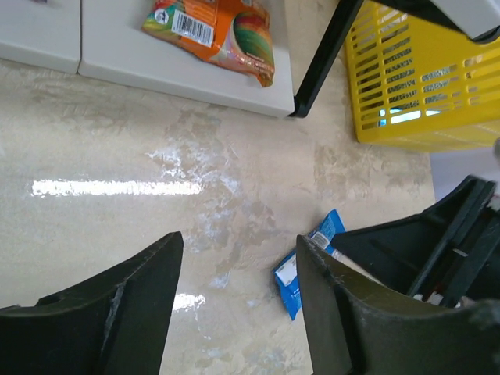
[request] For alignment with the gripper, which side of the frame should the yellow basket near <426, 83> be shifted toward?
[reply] Left
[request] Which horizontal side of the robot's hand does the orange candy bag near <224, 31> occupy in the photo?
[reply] Left
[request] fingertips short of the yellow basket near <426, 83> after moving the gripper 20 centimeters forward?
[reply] Yes
